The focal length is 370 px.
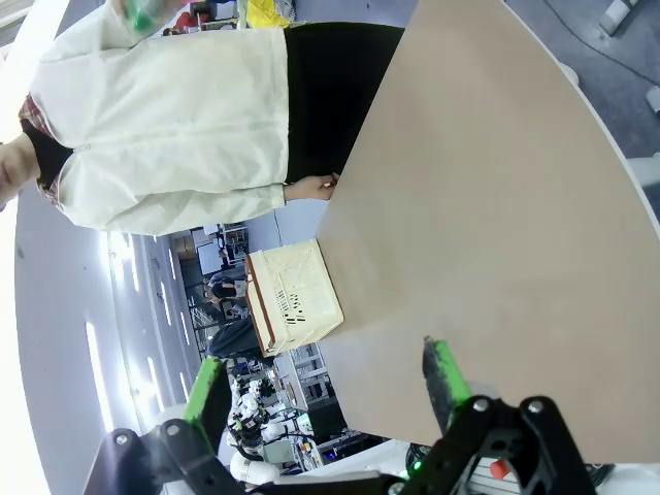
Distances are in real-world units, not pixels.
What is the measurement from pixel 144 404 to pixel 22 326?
2.476m

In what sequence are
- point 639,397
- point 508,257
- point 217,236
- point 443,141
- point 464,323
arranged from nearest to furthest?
point 639,397 < point 508,257 < point 443,141 < point 464,323 < point 217,236

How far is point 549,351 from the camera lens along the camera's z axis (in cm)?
36.2

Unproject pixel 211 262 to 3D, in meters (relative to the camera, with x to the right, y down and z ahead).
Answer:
(-1.916, 0.126, 5.833)

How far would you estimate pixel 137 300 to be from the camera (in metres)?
4.902

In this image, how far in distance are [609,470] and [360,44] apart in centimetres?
88.4

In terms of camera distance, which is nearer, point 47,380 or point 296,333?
point 296,333

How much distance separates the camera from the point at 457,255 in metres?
0.493

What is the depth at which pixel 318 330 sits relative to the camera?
99.8 centimetres

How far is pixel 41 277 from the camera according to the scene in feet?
7.783

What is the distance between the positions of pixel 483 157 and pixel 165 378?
582.2 centimetres

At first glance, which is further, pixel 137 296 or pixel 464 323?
pixel 137 296

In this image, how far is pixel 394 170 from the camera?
59.0 cm

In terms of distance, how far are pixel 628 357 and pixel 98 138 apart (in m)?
0.858

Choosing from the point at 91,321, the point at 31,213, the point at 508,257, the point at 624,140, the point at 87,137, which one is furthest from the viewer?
the point at 91,321

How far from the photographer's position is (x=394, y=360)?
756mm

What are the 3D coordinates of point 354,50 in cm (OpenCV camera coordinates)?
(4.8, -41.6, 68.2)

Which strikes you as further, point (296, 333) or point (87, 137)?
point (296, 333)

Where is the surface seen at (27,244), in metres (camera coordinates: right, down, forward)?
(-2.365, -0.076, 2.232)

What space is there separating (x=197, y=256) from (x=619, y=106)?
5786mm

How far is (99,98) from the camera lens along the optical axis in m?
0.554

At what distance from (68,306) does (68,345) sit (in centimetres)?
38.5

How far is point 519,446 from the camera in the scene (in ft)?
0.297
